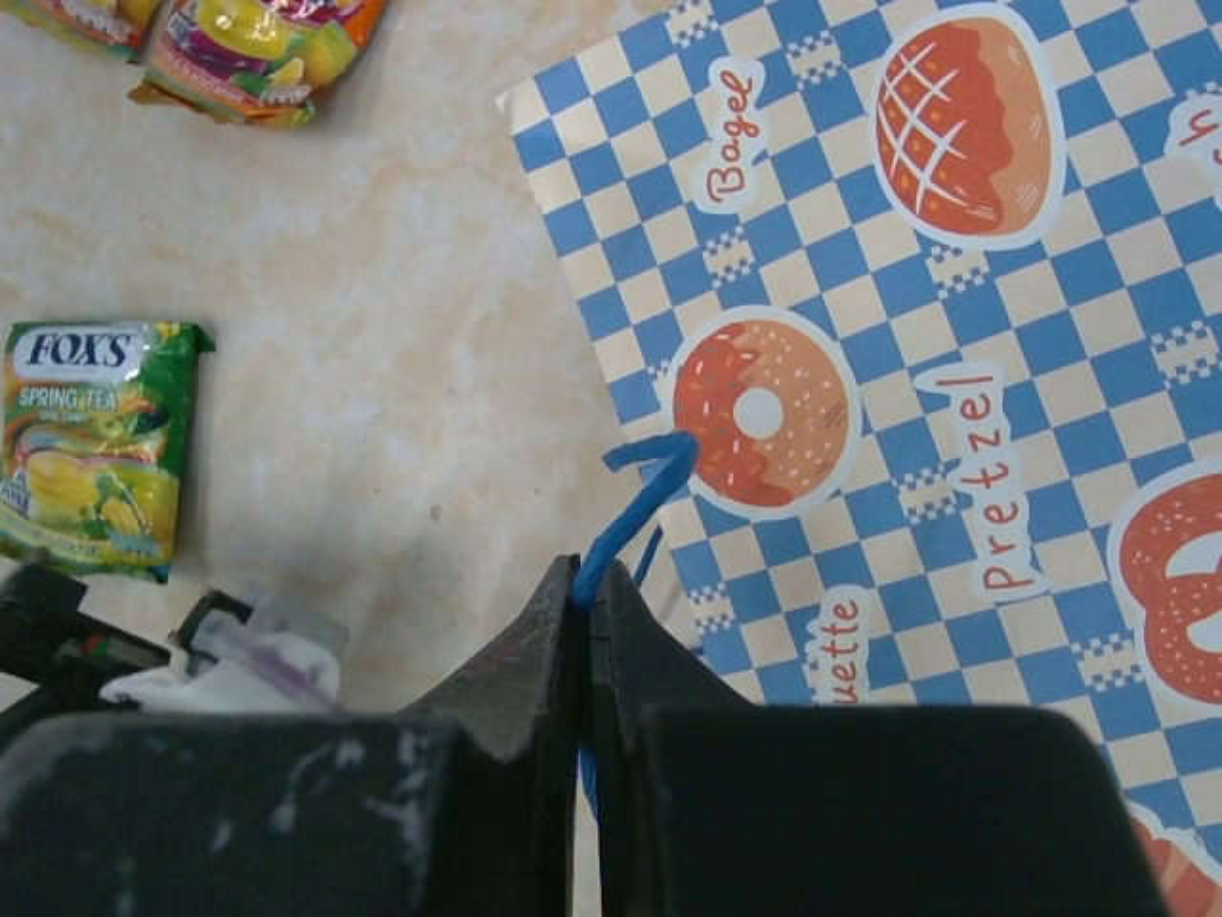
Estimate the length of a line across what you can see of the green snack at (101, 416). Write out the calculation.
Physical size ≈ 14.5 cm
Endpoints: (87, 572), (111, 321)
Apparent size = √((111 − 87)² + (572 − 321)²) = 252 px
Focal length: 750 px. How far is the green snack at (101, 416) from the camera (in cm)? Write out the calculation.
Distance = focal length × physical size ÷ apparent size = 750 × 14.5 ÷ 252 = 43.2 cm
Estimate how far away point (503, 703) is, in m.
0.077
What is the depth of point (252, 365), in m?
0.416
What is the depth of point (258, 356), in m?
0.415
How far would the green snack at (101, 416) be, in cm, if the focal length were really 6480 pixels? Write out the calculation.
Distance = focal length × physical size ÷ apparent size = 6480 × 14.5 ÷ 252 = 372.9 cm
